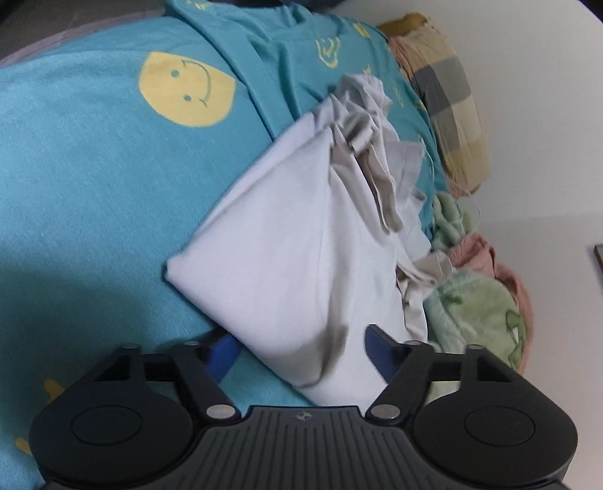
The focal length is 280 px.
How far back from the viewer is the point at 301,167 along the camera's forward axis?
192 mm

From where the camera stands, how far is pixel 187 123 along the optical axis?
14.2cm

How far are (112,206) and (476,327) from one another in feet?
1.854

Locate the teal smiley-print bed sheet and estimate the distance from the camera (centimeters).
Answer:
(94, 189), 10.0 centimeters

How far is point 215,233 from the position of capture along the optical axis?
0.467 feet

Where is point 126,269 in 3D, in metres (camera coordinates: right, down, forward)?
(-0.082, 0.003, 0.111)

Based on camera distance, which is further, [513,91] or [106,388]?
[513,91]

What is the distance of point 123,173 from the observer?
0.112 m

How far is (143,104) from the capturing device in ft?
0.389

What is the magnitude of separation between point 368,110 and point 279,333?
9.63 inches

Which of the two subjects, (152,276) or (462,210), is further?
(462,210)

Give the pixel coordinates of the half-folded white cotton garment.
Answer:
(302,241)

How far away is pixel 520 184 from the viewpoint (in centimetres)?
103.2

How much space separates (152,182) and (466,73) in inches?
49.66

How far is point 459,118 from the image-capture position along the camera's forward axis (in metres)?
0.807

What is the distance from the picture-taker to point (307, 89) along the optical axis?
24.6 cm

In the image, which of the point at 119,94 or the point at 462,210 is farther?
the point at 462,210

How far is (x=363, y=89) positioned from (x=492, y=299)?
0.481 meters

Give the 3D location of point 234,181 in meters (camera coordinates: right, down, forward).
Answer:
(-0.044, -0.051, 0.168)
